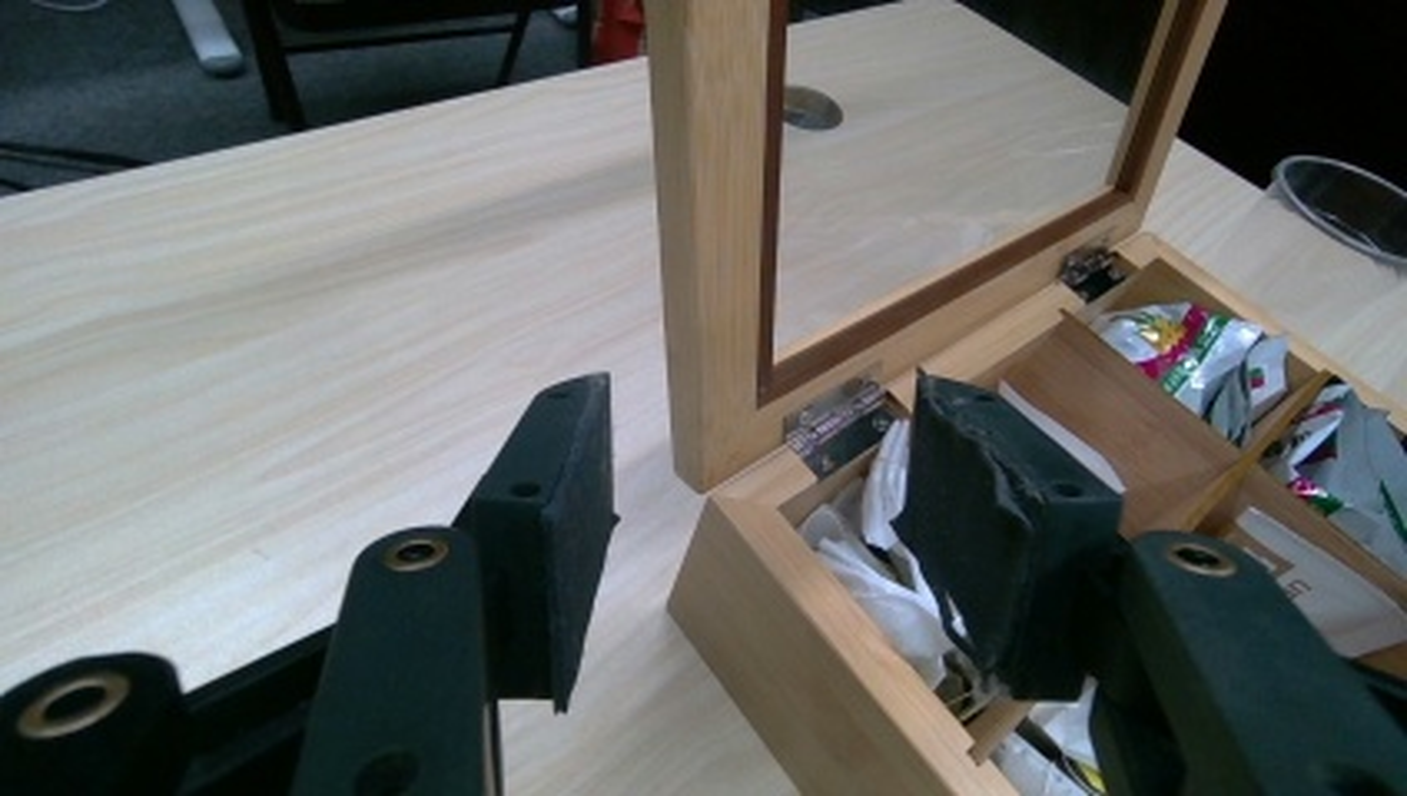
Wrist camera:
**In a list sorted by decreasing x-coordinate, would an object exactly at the image centre come before or after the box @ (980,323)?**
after

**If you covered the right half of this photo with your hand, would most of the box @ (980,323) still be visible?**
no

